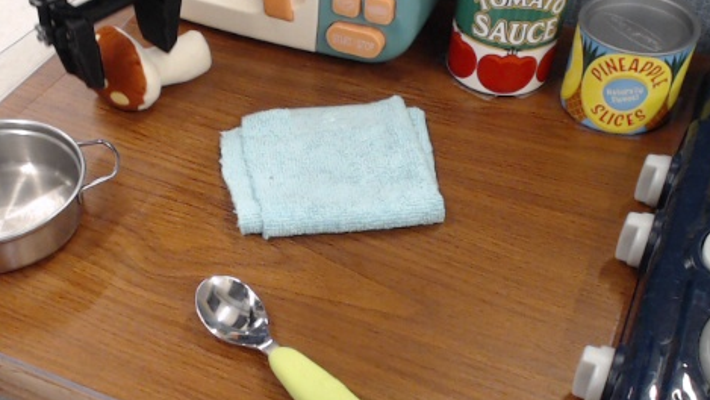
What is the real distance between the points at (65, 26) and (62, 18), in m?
0.004
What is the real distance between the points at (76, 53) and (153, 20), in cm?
6.9
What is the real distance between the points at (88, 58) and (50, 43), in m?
0.023
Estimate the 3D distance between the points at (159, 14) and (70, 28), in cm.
7.1
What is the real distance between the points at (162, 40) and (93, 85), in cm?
5.9
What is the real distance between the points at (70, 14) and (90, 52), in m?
0.024
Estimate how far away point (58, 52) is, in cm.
53.2
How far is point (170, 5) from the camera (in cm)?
54.5
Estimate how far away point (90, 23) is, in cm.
50.6
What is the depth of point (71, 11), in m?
0.503
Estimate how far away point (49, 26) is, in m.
0.501
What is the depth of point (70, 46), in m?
0.510
